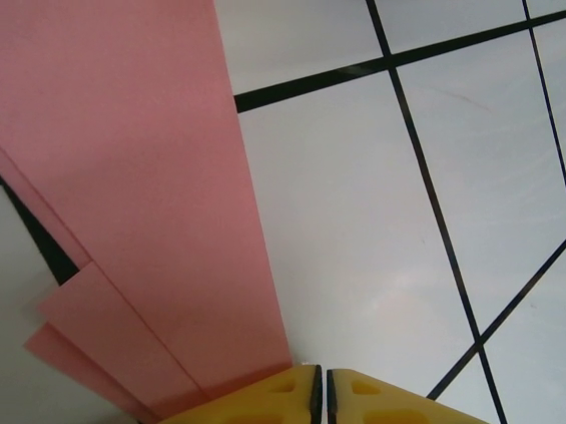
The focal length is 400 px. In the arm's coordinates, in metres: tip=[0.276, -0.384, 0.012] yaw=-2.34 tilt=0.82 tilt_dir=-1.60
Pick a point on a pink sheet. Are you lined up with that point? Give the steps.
Pink sheet: at (85, 310)
Where the gripper would land if lowered straight down: (310, 380)
Gap right in the image ≈ -0.049 m
Gap up in the image ≈ 0.021 m
Image right, in the arm's axes = (cos(yaw), sin(yaw)) = (cos(-2.34), sin(-2.34)) = (-0.696, -0.718)
Image up, in the arm's axes = (-sin(yaw), cos(yaw)) = (0.718, -0.696)
Move = gap right × image right + gap up × image up = -0.049 × (-0.696, -0.718) + 0.021 × (0.718, -0.696) = (0.049, 0.021) m
Goal = tip + move = (0.276, -0.384) + (0.049, 0.021) = (0.325, -0.363) m
Distance to move = √(0.049² + 0.021²) = 0.053 m
Lined up (within 0.02 m)? 0.053 ≥ 0.02, so no
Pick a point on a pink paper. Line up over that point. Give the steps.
Pink paper: at (118, 119)
Where the gripper would land if lowered straight down: (310, 380)
Gap right in the image ≈ -0.045 m
Gap up in the image ≈ 0.055 m
Image right, in the arm's axes = (cos(yaw), sin(yaw)) = (cos(-2.34), sin(-2.34)) = (-0.696, -0.718)
Image up, in the arm's axes = (-sin(yaw), cos(yaw)) = (0.718, -0.696)
Move = gap right × image right + gap up × image up = -0.045 × (-0.696, -0.718) + 0.055 × (0.718, -0.696) = (0.071, -0.006) m
Goal = tip + move = (0.276, -0.384) + (0.071, -0.006) = (0.347, -0.390) m
Distance to move = √(0.071² + (-0.006)²) = 0.071 m
Lined up before moving (within 0.02 m)? 0.071 ≥ 0.02, so no
